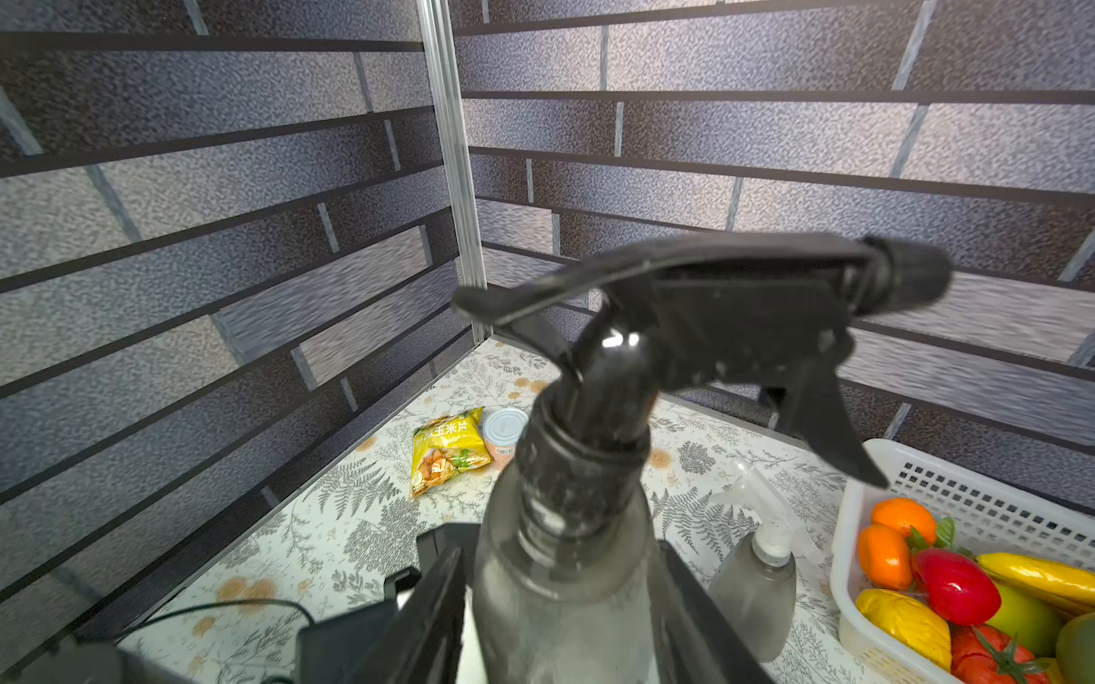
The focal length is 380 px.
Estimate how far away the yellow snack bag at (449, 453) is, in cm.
62.2
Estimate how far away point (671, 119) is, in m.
0.553
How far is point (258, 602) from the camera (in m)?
0.468
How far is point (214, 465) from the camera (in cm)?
52.8
